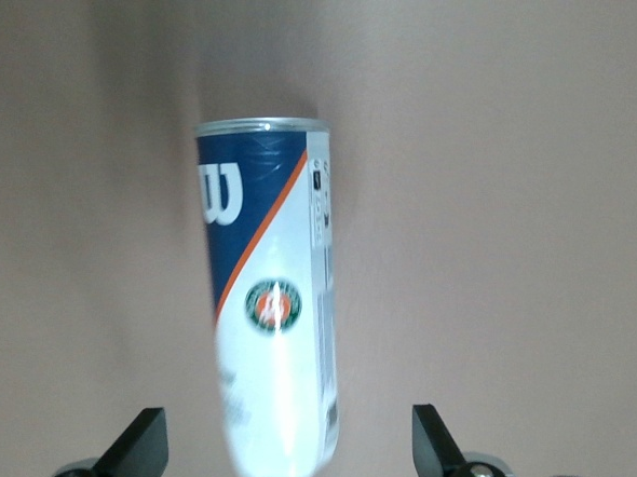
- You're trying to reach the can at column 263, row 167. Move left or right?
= left
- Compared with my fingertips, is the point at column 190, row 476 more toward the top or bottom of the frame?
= Bottom
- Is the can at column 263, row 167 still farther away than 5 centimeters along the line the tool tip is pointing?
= No
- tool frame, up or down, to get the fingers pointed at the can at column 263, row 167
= Up
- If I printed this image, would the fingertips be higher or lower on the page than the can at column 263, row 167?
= Lower
